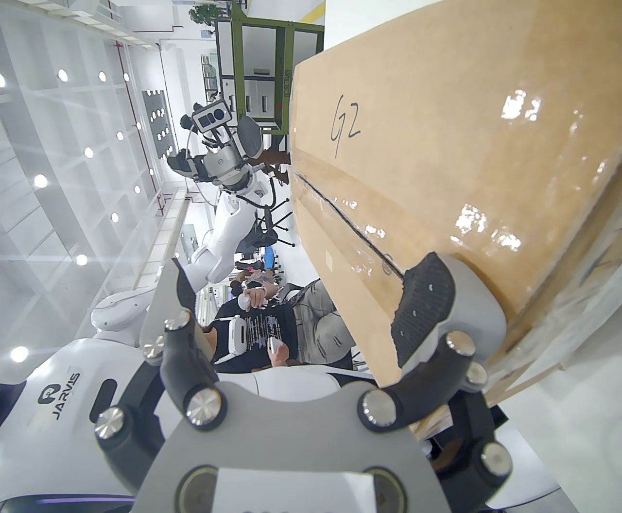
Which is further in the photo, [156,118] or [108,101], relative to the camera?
[156,118]

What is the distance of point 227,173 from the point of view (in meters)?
0.40

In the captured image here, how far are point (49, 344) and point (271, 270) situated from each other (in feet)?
11.73

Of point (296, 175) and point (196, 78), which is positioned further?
point (196, 78)

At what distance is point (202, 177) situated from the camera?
38.9cm

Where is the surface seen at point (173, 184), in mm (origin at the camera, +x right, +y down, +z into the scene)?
(-3566, -1773, 6299)

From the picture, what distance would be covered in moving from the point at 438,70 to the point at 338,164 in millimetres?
100

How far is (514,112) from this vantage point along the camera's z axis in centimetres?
6.0

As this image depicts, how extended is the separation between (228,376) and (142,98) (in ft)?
25.00

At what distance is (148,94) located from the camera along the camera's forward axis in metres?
5.59

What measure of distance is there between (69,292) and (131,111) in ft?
15.21

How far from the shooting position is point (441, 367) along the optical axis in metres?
0.06

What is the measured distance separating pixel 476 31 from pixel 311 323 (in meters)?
1.11

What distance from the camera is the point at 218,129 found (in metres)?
0.41

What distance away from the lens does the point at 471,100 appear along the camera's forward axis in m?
0.07

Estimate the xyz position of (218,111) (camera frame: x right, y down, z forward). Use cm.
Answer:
(-14.8, -24.3, 39.7)

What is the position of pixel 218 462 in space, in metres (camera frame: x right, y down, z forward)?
(-0.018, 0.045, 0.047)

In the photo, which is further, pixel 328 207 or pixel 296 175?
pixel 296 175

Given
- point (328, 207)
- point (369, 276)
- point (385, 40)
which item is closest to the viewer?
point (385, 40)

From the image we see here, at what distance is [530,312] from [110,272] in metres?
6.01

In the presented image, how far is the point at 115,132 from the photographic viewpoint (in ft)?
16.66

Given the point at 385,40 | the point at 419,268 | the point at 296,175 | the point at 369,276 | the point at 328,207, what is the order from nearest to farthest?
the point at 419,268 → the point at 385,40 → the point at 369,276 → the point at 328,207 → the point at 296,175

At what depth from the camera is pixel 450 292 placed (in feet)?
0.23
